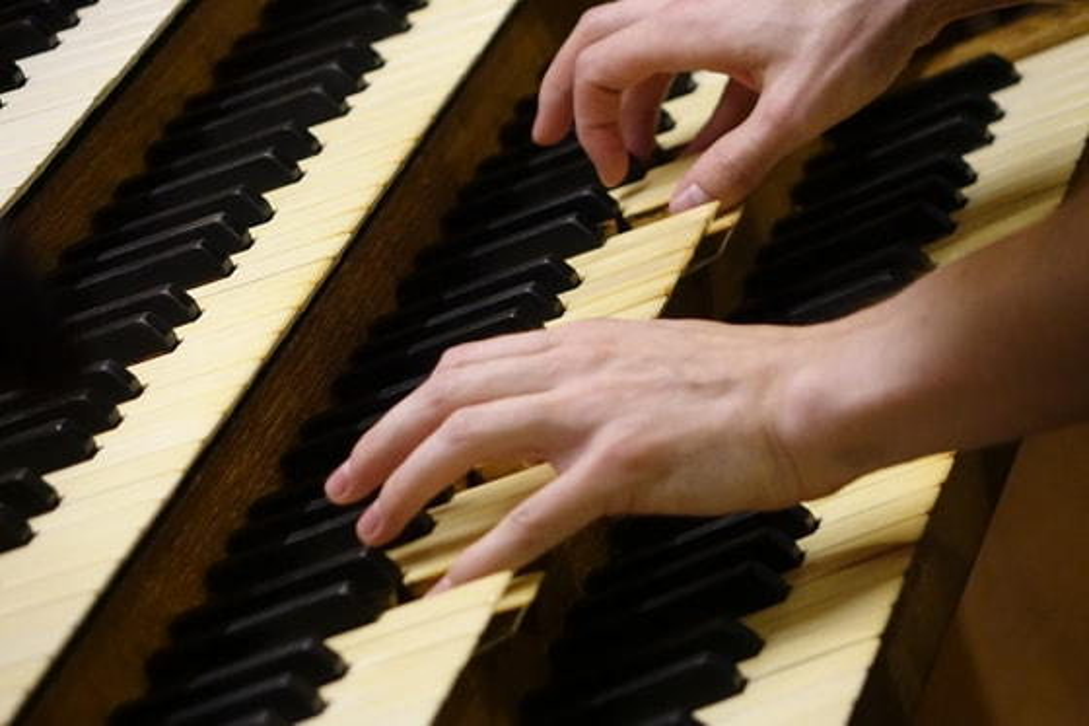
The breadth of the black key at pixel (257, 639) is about 10 mm.
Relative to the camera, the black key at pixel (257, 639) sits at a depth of 1035 mm.
